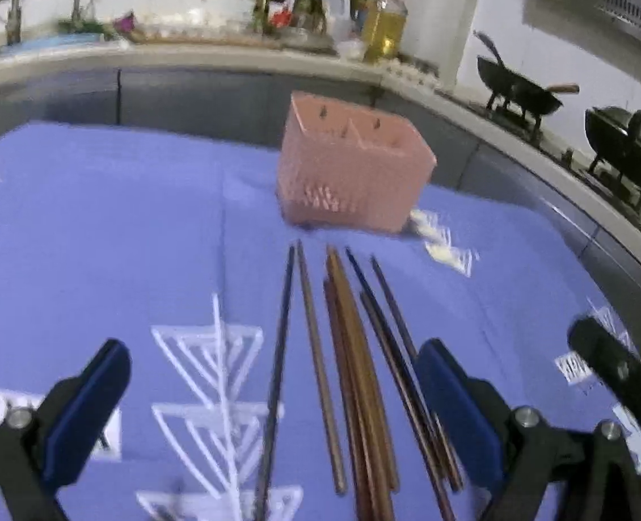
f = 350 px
How far does the camera sit from the spot at pixel (477, 272)? -> 0.420 m.
Find the real distance, not the image one, between the spot at pixel (21, 281) and the spot at pixel (542, 341). -> 0.538 m.
What's the z-distance of the spot at pixel (147, 459) from the camera? -> 0.164 m.
